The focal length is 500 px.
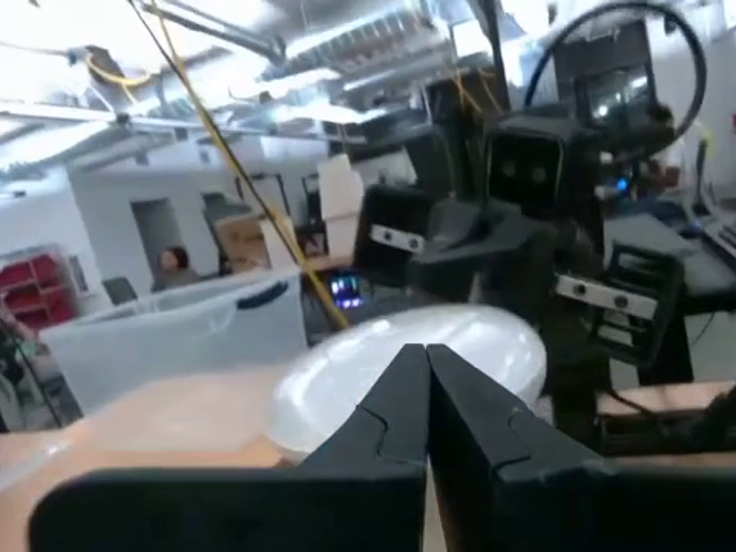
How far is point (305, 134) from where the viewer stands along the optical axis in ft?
19.24

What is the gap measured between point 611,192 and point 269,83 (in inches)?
231.36

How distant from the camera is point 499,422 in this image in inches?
2.67

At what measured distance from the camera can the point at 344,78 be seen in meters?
5.69

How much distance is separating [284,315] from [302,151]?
5.18 meters

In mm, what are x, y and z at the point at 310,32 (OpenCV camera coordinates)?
(-573, -2437, 5003)

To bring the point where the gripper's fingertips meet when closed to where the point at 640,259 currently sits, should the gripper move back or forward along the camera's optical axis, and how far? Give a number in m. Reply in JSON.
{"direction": "forward", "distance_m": 0.134}

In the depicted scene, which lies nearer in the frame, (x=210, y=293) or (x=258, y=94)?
(x=210, y=293)

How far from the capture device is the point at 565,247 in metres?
0.25

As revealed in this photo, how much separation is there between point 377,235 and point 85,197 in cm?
613.8

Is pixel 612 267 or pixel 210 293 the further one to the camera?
pixel 210 293

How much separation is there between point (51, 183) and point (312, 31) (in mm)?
3221

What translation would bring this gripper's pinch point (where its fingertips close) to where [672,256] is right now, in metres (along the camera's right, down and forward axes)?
(0.136, -0.030, 0.129)

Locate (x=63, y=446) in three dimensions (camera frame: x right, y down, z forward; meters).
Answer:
(-0.684, 0.385, 1.130)

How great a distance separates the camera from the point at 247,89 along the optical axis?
5.58 m

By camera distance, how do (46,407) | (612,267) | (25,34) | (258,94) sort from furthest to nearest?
(258,94)
(25,34)
(46,407)
(612,267)

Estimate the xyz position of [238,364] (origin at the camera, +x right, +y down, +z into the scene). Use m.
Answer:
(-0.229, 0.156, 0.888)

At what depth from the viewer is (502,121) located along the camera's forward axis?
0.28 metres

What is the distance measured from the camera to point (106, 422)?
3.330ft

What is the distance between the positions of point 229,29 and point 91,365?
457.1 cm

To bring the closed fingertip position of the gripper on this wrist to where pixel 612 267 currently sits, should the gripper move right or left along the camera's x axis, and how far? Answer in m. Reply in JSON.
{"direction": "right", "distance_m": 0.110}

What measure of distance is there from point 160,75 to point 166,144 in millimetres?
1006

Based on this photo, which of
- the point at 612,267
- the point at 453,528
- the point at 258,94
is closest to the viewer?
the point at 453,528

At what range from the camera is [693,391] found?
27.23 inches

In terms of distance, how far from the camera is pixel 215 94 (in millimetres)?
5443

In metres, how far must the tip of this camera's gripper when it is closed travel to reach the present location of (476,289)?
0.12

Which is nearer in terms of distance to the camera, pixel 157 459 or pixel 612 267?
pixel 612 267
